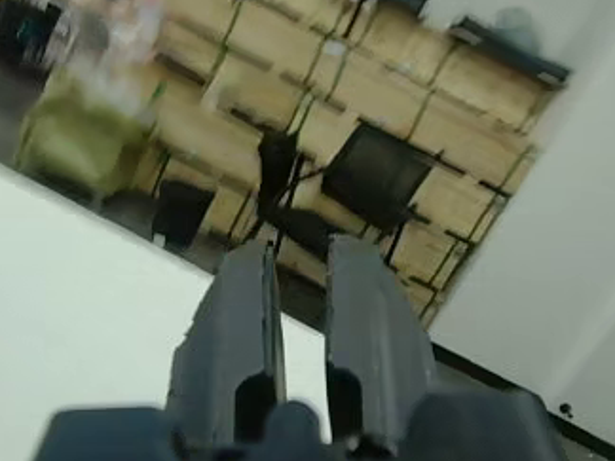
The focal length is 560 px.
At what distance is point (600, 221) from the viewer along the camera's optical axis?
2343mm

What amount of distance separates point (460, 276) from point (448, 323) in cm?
22.4

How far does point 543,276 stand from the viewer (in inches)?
95.39

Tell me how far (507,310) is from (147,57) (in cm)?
205.7

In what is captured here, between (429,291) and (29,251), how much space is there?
2320 mm

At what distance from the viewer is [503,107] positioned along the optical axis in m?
2.607

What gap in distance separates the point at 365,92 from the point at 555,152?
88.5cm

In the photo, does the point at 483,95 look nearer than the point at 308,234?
No

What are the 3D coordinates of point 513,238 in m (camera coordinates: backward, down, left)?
(-2.441, 0.035, -0.892)

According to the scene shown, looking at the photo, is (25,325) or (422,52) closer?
(25,325)

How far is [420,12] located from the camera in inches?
105.62

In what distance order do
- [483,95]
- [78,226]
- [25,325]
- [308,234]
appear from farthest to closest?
[483,95]
[308,234]
[78,226]
[25,325]

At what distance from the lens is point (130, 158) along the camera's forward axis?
2.474 m

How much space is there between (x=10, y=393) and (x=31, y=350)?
0.179 feet

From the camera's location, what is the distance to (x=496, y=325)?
8.204 ft

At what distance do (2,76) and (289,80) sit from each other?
2.037 meters

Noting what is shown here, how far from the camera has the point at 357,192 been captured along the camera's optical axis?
94.89 inches

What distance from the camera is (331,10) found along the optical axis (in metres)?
2.744

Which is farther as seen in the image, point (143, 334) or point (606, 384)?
point (606, 384)

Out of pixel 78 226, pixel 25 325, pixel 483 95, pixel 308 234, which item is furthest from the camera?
pixel 483 95

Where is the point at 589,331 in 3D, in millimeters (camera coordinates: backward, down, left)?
(-2395, 434, -1214)

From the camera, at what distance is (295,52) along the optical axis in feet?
9.168

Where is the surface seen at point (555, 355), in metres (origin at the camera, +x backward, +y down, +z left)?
(-2.443, 0.553, -1.092)
